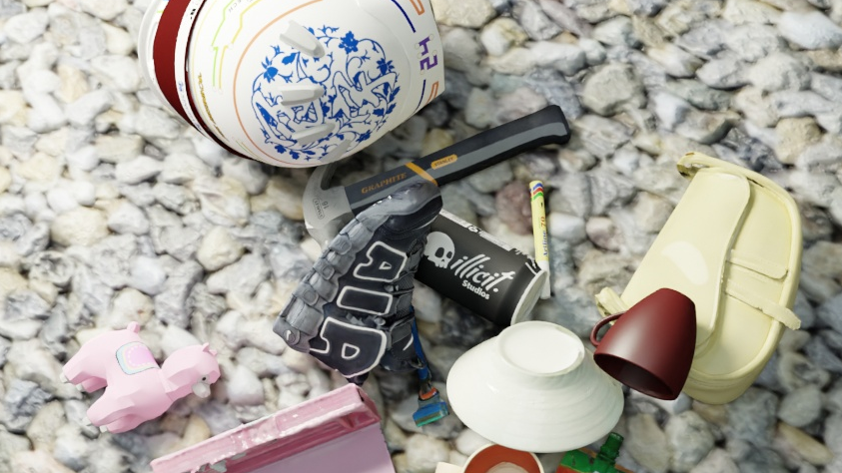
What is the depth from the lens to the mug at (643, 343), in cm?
87.3
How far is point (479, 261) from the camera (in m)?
0.933
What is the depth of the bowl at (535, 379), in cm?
90.3
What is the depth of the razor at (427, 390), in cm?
99.4
